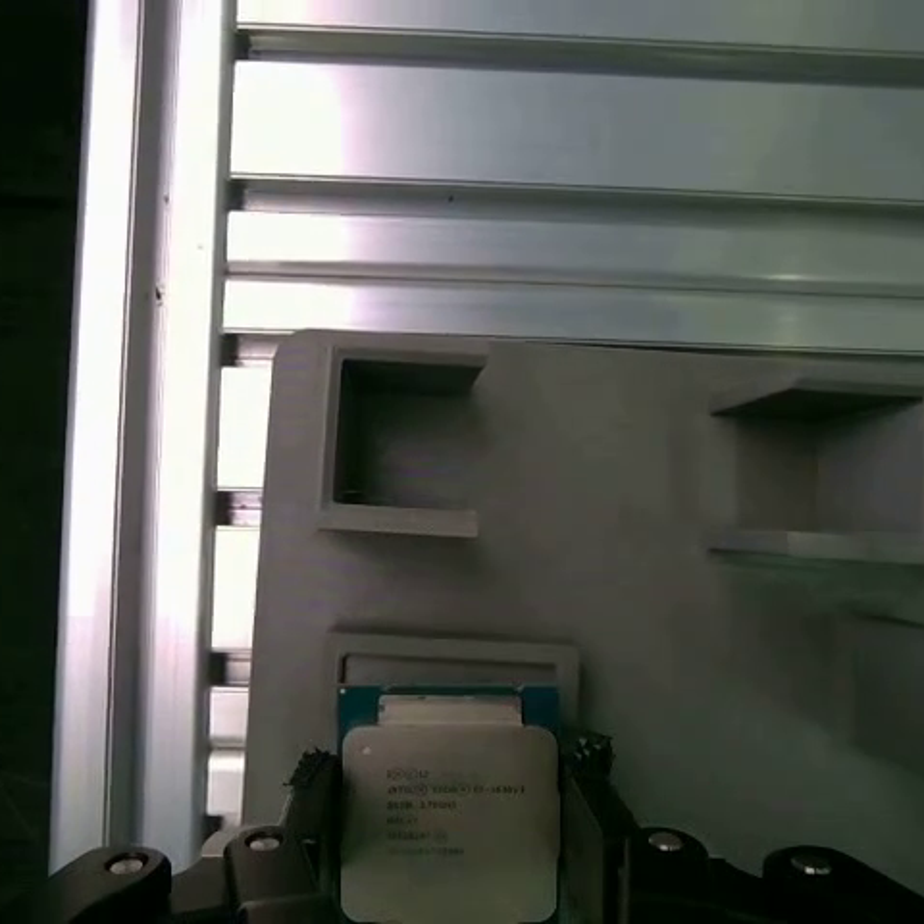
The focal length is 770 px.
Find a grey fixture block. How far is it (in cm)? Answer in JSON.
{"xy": [840, 472], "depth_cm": 17.7}
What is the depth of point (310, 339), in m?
0.188
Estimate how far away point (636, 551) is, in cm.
18.6
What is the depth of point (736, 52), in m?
0.198
